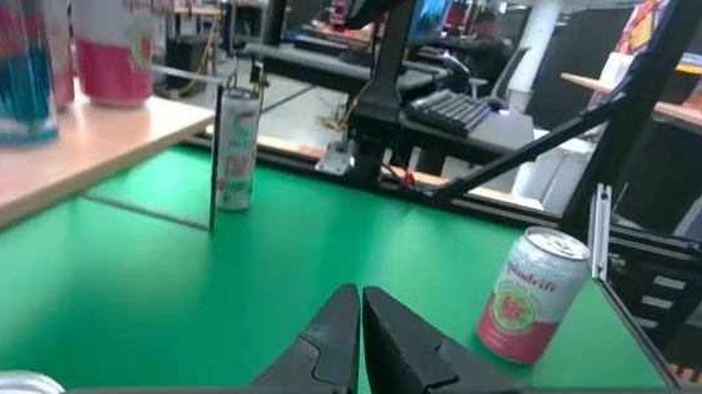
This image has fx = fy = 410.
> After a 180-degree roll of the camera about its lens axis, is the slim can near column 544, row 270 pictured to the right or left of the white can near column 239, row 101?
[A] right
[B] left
[B]
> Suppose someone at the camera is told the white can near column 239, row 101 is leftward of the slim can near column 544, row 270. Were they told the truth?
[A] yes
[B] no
[A]
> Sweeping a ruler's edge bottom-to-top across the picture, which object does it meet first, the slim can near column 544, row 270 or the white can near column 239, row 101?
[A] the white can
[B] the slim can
[B]
